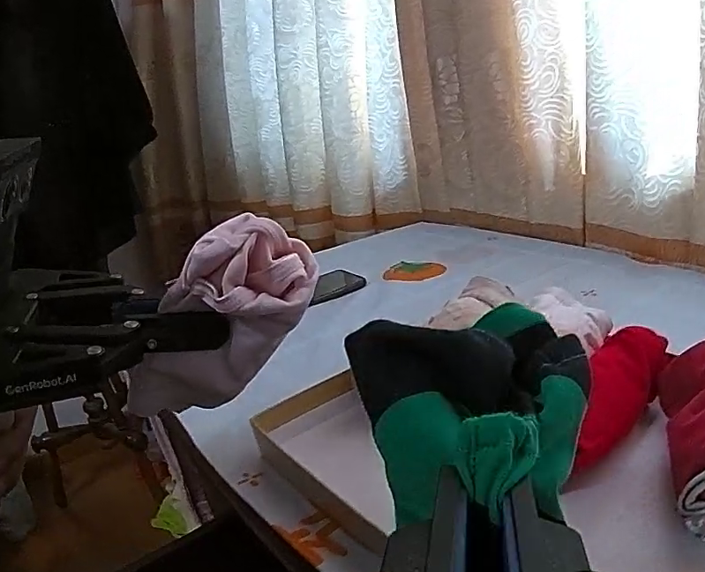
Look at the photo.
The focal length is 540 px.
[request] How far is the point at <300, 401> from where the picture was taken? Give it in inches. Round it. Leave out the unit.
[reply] 16
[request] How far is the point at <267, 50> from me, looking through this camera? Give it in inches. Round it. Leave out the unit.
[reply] 45
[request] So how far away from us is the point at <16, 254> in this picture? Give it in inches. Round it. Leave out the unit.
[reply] 47
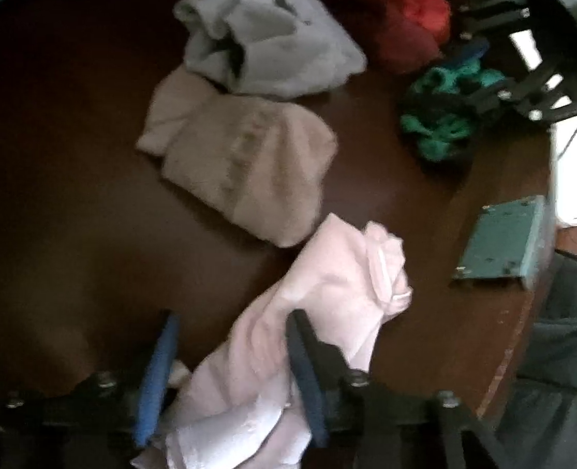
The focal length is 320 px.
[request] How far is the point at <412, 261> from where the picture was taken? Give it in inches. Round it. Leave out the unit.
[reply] 6
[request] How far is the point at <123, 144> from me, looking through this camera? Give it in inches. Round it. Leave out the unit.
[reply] 4
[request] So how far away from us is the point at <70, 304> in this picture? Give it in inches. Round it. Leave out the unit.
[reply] 3
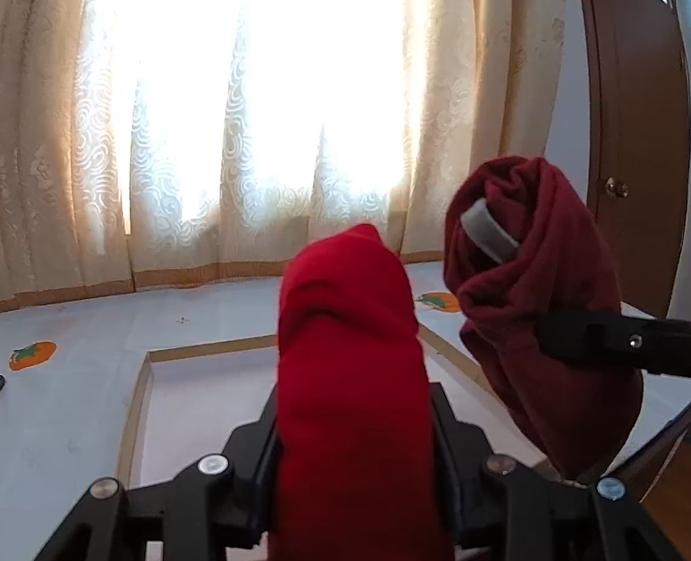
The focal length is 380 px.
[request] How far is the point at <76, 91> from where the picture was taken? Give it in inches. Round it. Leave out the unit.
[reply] 17
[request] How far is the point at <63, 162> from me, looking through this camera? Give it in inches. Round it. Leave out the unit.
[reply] 18
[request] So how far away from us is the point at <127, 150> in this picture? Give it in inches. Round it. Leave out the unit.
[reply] 20
